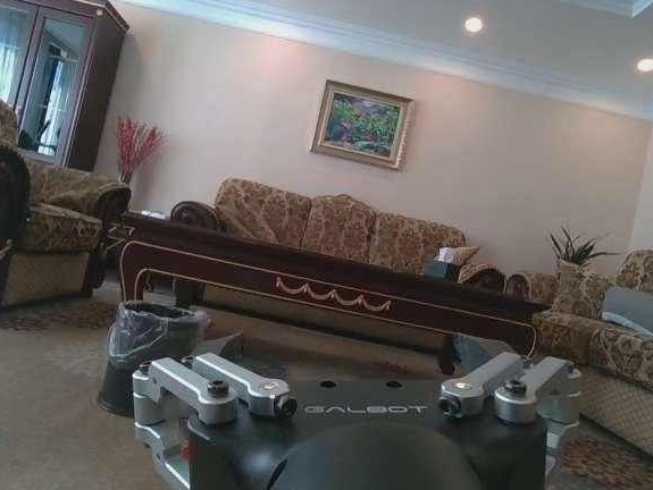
does the camera sit more than 180 cm from the point at (290, 228)
(Y/N) Answer: Y
does the camera sit more than 300 cm from the point at (282, 116)
(Y/N) Answer: Y
does the camera sit more than 200 cm from the point at (560, 22)
(Y/N) Answer: Y
does the camera sit more than 400 cm from the point at (64, 285)
(Y/N) Answer: N
does the camera sit more than 500 cm from the point at (48, 40)
(Y/N) Answer: N
